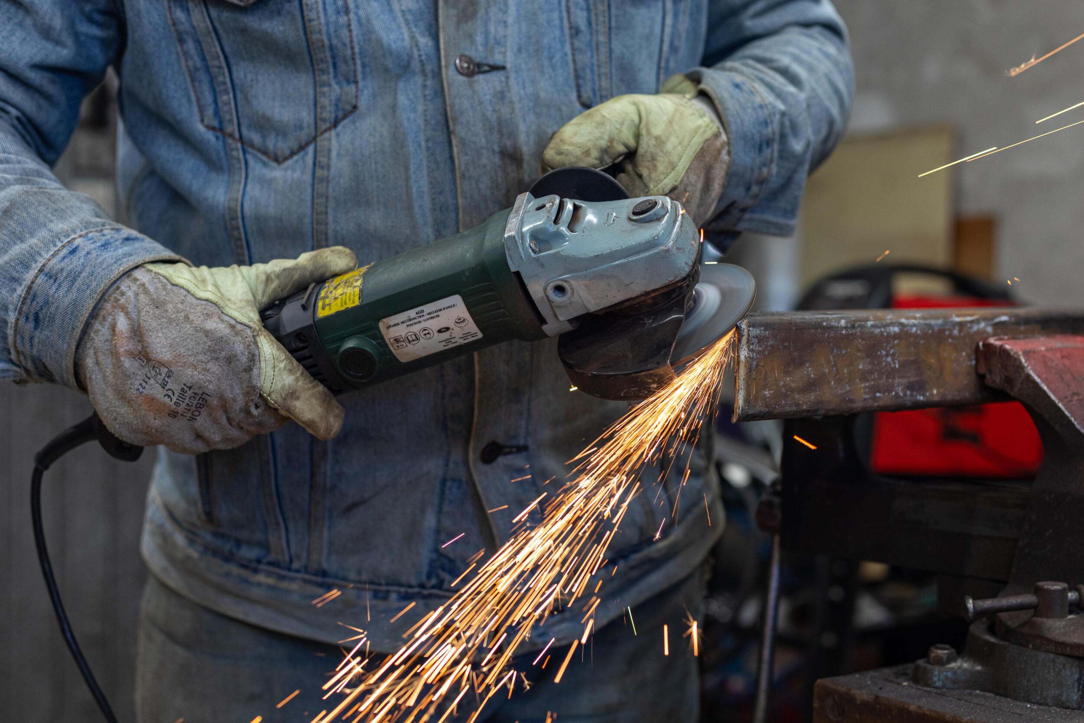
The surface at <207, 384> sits 25.2 in from the camera.
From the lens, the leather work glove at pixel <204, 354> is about 25.1 in away.
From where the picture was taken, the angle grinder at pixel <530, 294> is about 24.5 in away.
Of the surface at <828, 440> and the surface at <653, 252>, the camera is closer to the surface at <653, 252>.
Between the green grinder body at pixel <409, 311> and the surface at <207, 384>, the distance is 4.4 in.
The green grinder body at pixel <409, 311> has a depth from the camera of 25.2 in.
